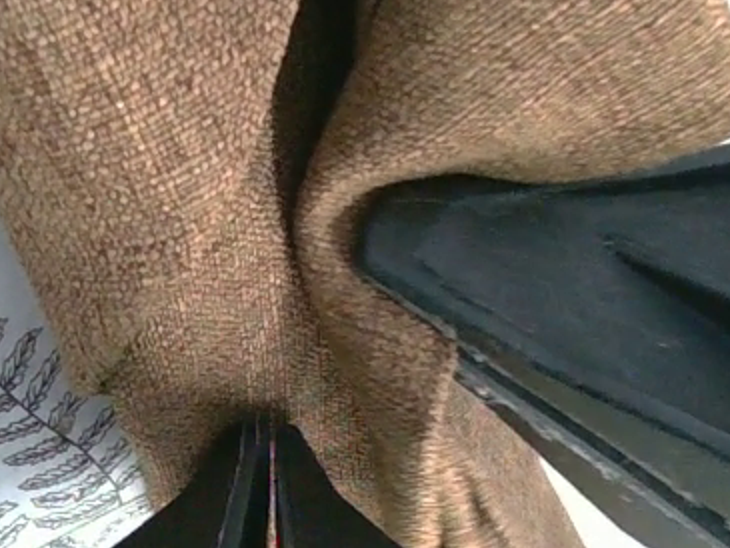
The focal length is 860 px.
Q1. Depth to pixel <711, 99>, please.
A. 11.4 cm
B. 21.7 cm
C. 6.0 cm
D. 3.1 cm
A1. A

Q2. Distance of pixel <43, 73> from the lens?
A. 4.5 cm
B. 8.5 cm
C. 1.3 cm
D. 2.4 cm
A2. B

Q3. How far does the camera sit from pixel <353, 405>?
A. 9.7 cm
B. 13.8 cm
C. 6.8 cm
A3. B

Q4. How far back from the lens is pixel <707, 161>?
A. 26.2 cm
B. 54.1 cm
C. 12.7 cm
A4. C

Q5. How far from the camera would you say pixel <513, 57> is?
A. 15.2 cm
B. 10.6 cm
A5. B

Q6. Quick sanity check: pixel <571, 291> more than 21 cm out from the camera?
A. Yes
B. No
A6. B

